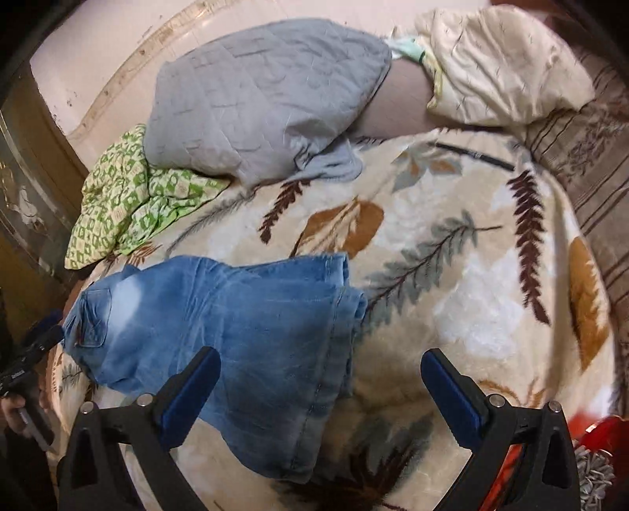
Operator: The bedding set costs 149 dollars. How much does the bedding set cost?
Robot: The bedding set costs 149 dollars.
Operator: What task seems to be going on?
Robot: Someone seems to be using grippers to handle or fold a blue denim garment on a bed.
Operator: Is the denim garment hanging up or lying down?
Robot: The denim garment is lying down on the blanket.
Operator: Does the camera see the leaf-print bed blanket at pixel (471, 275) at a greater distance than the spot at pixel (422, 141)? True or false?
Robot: False
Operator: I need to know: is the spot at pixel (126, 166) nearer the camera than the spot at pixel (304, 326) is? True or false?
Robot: False
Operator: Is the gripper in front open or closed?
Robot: The gripper in front is open.
